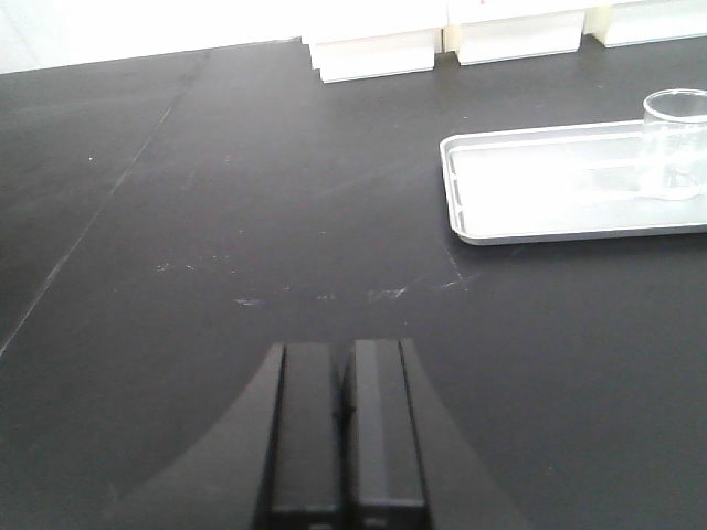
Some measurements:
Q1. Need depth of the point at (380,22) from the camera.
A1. Maybe 55.7 centimeters.

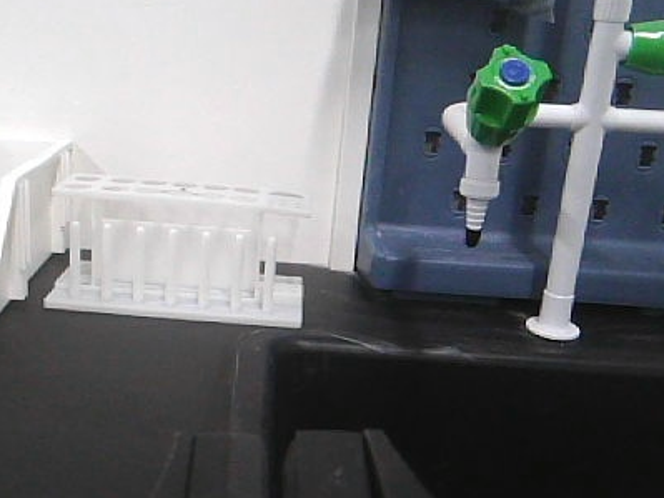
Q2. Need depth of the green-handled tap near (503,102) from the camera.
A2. Maybe 51.9 centimeters.

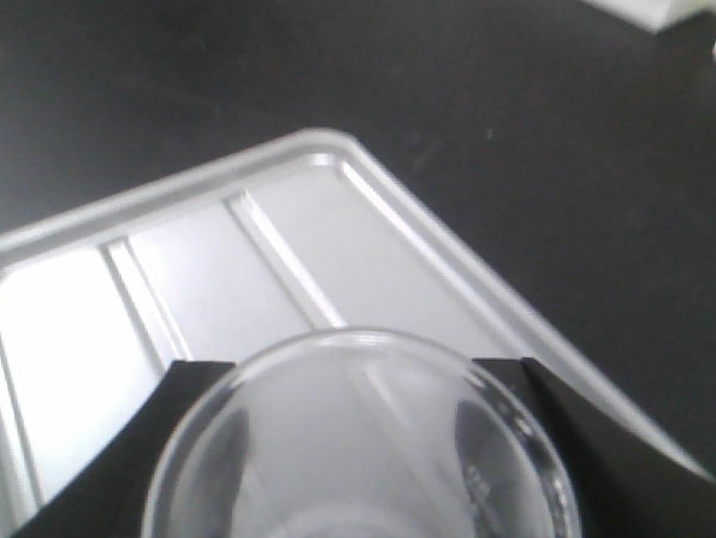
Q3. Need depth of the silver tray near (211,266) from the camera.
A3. Maybe 20.6 centimeters.

